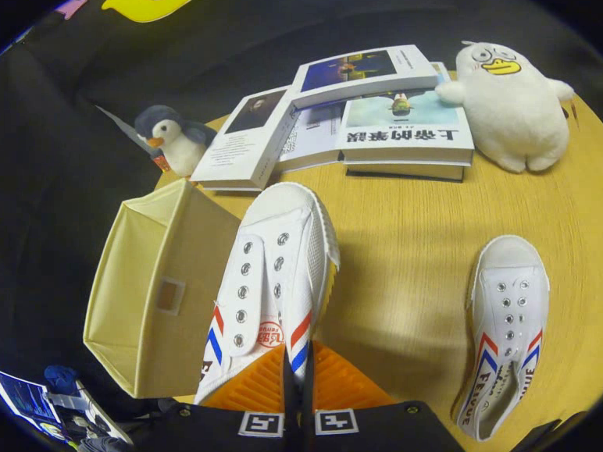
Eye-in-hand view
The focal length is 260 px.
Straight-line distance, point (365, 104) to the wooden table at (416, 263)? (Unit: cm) 26.1 cm.
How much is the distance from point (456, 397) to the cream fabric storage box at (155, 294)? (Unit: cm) 32.8 cm.
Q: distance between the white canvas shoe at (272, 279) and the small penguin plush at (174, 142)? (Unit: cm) 46.4 cm.
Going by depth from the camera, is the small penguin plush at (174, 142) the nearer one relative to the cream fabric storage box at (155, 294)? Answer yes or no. No.
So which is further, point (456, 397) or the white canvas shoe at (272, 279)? Point (456, 397).
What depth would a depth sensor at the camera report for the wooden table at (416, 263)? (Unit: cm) 27.0 cm.
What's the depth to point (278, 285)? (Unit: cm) 14.3 cm.
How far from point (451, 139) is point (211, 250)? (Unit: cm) 30.7 cm.
